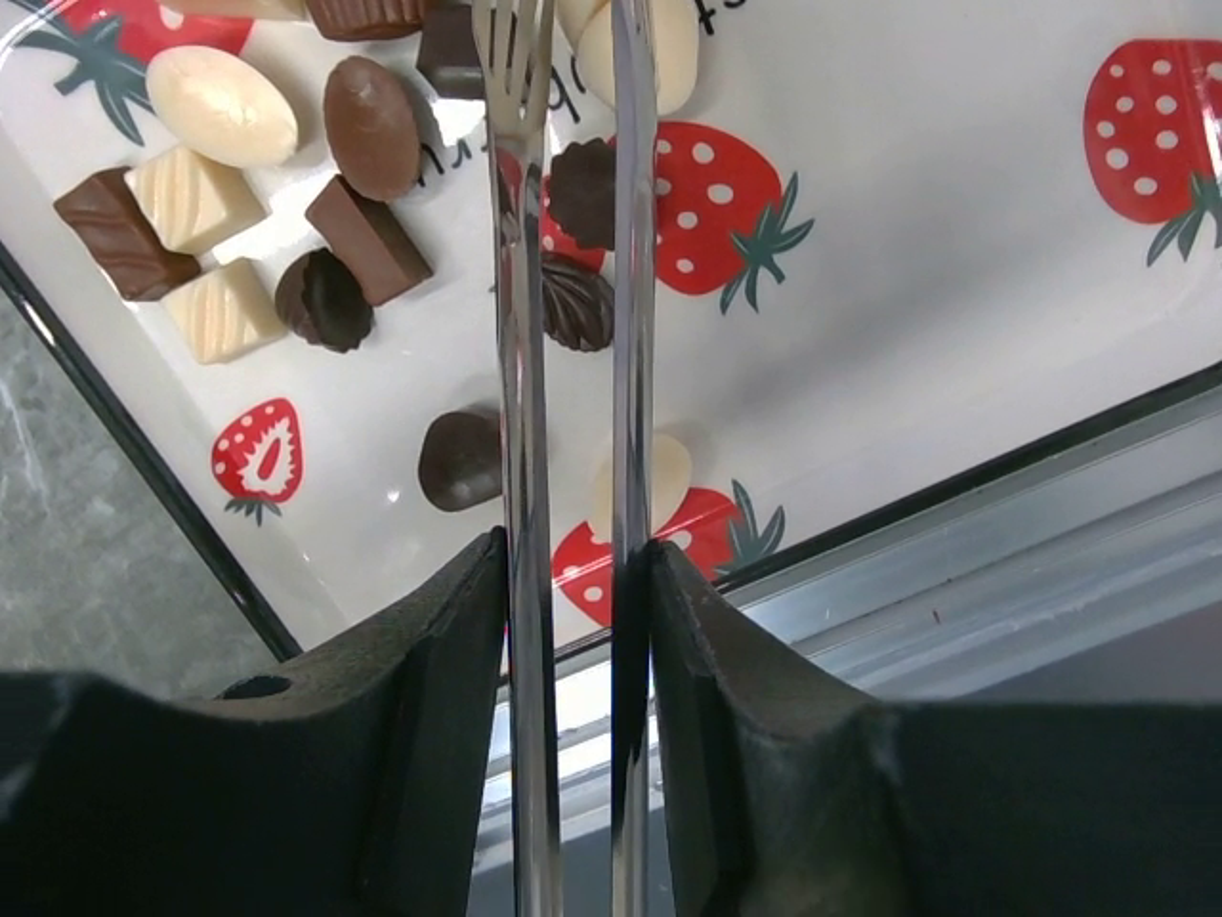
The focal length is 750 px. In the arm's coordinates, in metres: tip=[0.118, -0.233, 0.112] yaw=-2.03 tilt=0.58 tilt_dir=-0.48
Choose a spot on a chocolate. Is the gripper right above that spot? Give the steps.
Chocolate: pixel (100, 209)
Spot straight below the gripper: (589, 425)
Gap right in the image ≈ -0.140 m
Gap up in the image ≈ 0.066 m
Image right, in the arm's axes = (cos(yaw), sin(yaw)) = (cos(-2.03), sin(-2.03)) = (-0.443, -0.896)
Image up, in the arm's axes = (-sin(yaw), cos(yaw)) = (0.896, -0.443)
Move = gap right × image right + gap up × image up = -0.140 × (-0.443, -0.896) + 0.066 × (0.896, -0.443) = (0.121, 0.096) m
Goal = tip + move = (0.118, -0.233) + (0.121, 0.096) = (0.239, -0.137) m
Distance to move = √(0.121² + 0.096²) = 0.154 m
Lined up (within 0.02 m)? 0.154 ≥ 0.02, so no
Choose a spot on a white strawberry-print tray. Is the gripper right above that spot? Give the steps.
White strawberry-print tray: pixel (940, 211)
Spot straight below the gripper: (589, 425)
Gap right in the image ≈ 0.104 m
Gap up in the image ≈ 0.067 m
Image right, in the arm's axes = (cos(yaw), sin(yaw)) = (cos(-2.03), sin(-2.03)) = (-0.443, -0.896)
Image up, in the arm's axes = (-sin(yaw), cos(yaw)) = (0.896, -0.443)
Move = gap right × image right + gap up × image up = 0.104 × (-0.443, -0.896) + 0.067 × (0.896, -0.443) = (0.014, -0.123) m
Goal = tip + move = (0.118, -0.233) + (0.014, -0.123) = (0.132, -0.356) m
Distance to move = √(0.014² + (-0.123)²) = 0.124 m
Lined up (within 0.02 m)? 0.124 ≥ 0.02, so no
